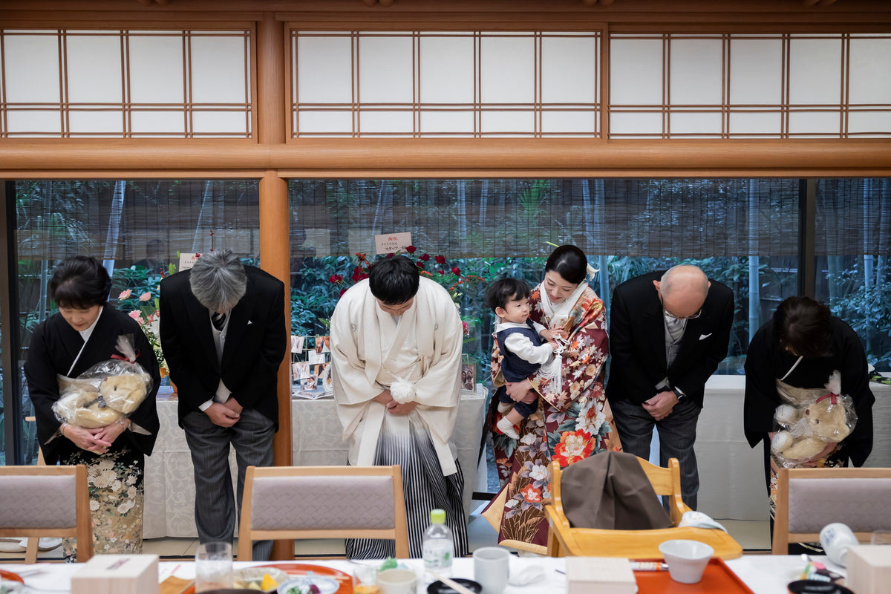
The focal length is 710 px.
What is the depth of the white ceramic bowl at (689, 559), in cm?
178.5
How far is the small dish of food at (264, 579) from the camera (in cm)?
179.3
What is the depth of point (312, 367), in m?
4.281
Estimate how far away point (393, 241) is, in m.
4.055
